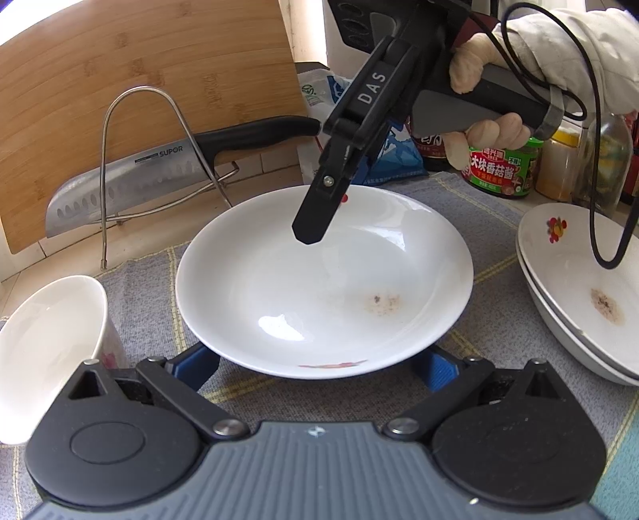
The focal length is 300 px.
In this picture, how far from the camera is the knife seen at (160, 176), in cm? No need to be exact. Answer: Approximately 24 cm.
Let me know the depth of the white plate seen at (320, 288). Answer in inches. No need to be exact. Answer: Estimated at 7 in.
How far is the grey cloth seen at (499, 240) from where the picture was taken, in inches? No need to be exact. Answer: Roughly 9 in from the viewpoint.
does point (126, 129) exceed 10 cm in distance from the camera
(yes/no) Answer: yes
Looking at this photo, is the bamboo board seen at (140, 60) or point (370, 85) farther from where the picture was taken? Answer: That would be the bamboo board seen at (140, 60).
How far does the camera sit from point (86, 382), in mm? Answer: Somewhere near 72 mm.
